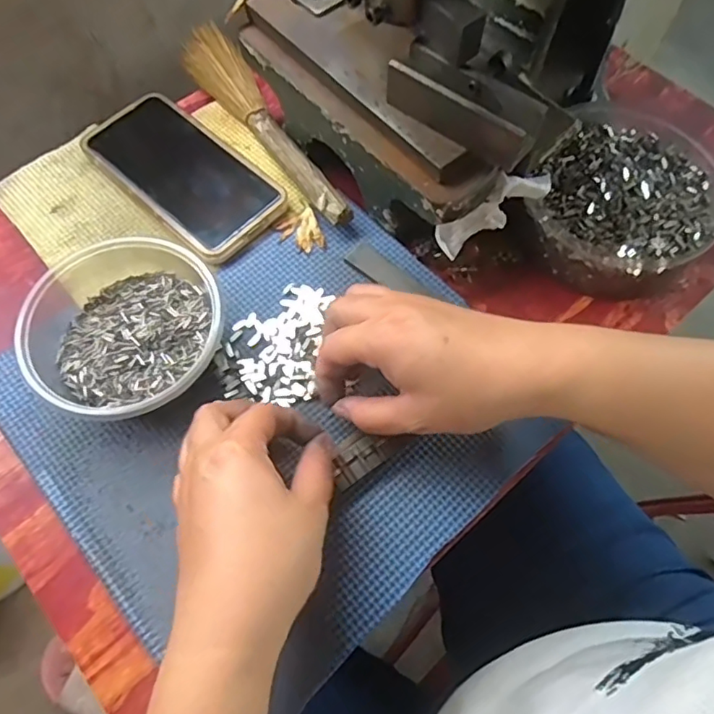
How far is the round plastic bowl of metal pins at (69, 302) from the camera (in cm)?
34.7
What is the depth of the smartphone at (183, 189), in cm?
41.7
